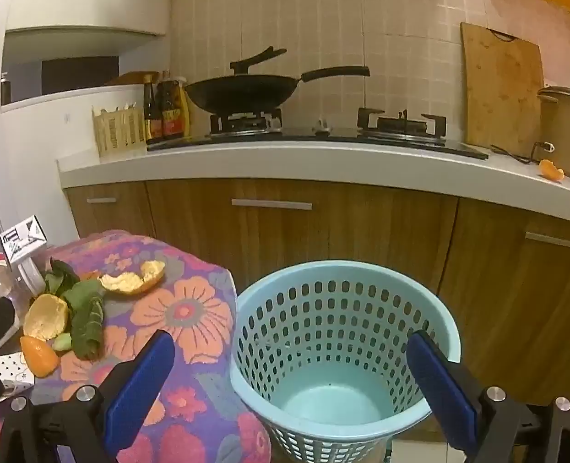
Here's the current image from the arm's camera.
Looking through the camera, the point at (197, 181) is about 50.7 centimeters away.
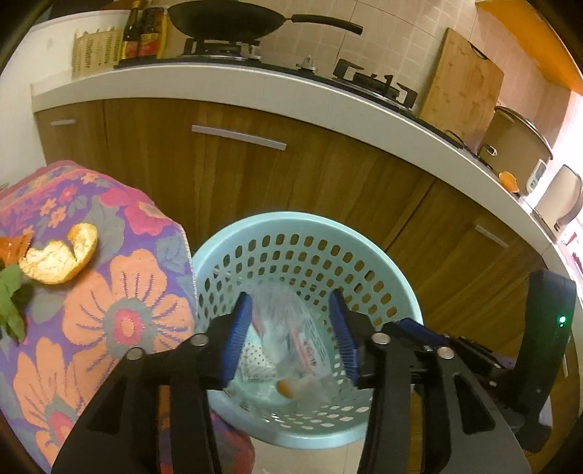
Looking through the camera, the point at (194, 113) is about 26.5 centimeters away.
